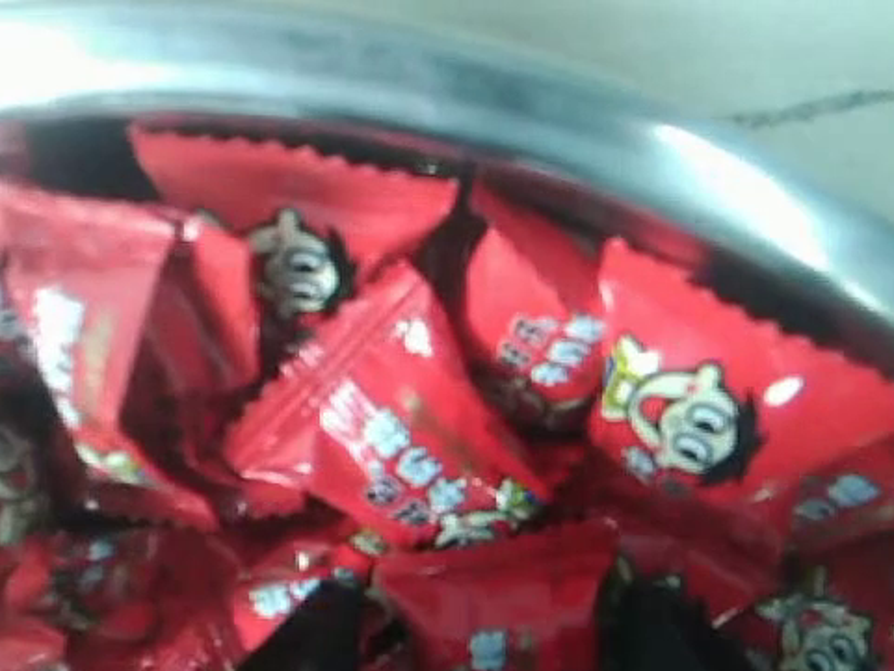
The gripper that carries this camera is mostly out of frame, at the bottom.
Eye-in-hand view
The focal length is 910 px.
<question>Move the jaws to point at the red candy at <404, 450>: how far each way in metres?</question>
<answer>0.01 m to the left and 0.03 m up in the gripper's own frame.</answer>
